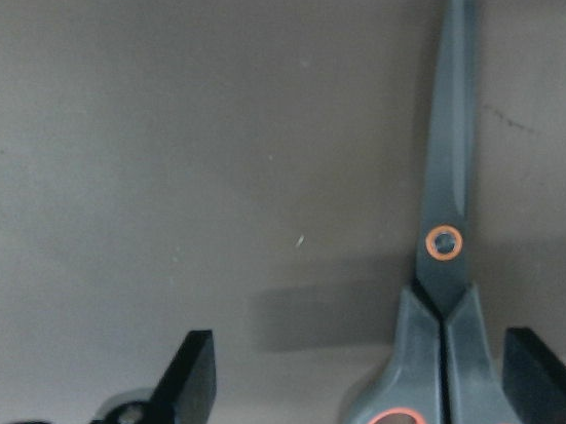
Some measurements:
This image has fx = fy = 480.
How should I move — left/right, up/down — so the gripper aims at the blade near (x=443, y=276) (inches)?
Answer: right 1.0, up 1.5
